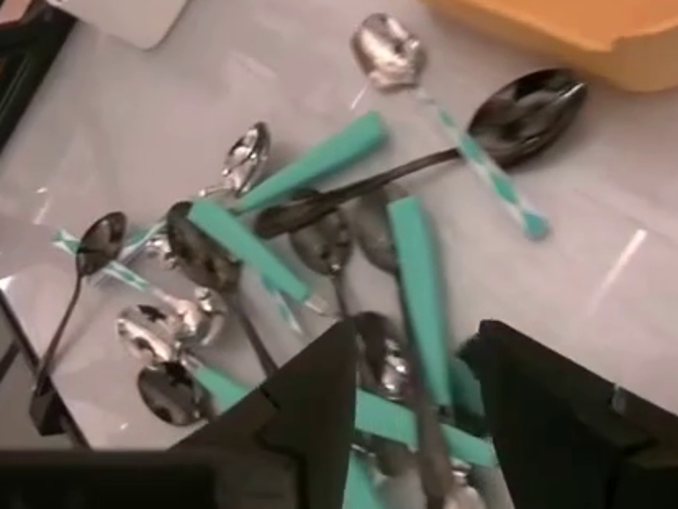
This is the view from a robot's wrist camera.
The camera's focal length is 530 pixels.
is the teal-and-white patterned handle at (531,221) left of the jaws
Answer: no
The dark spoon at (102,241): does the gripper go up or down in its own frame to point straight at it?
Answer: In the end effector's frame, the vertical direction toward the dark spoon at (102,241) is down.
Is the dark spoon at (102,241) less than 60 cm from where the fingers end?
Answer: yes
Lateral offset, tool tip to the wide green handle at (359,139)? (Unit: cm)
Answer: Something like 1.3 cm left.
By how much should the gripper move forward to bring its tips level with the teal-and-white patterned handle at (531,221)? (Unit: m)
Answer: About 0.152 m, forward only.
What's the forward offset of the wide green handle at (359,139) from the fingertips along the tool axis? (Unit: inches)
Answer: Around 8.9 in forward.
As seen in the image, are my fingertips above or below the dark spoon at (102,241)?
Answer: In the image, the fingertips are below the dark spoon at (102,241).
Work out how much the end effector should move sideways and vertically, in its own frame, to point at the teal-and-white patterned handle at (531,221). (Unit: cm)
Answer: The gripper should go 7.1 cm right and 2.2 cm down.
